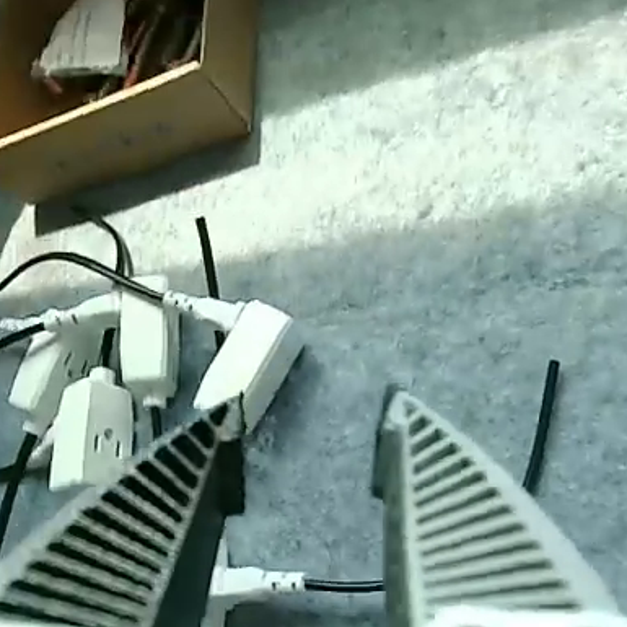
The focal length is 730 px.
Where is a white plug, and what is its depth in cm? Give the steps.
Location: (92, 427)
Endpoints: (52, 429), (132, 429)
Apparent size = 132 - 52 = 80 px
Actual size: about 3.4 cm
Distance = focal length * actual size / apparent size = 730 * 3.4 / 80 = 31.0 cm
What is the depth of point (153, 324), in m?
0.311
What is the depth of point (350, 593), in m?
0.255
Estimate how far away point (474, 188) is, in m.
0.292
